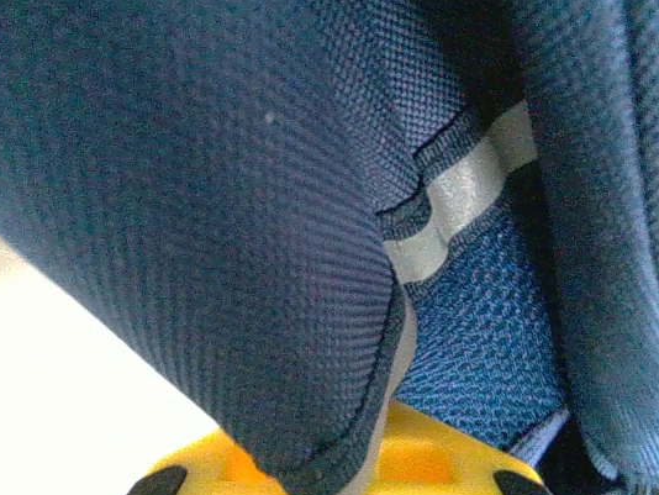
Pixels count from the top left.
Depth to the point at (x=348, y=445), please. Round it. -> Roughly 6cm
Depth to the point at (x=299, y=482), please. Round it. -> Roughly 6cm
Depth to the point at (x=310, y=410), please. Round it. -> Roughly 6cm
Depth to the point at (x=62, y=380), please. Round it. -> Roughly 11cm
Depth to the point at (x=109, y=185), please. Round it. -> Roughly 4cm
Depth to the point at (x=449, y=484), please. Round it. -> Roughly 6cm
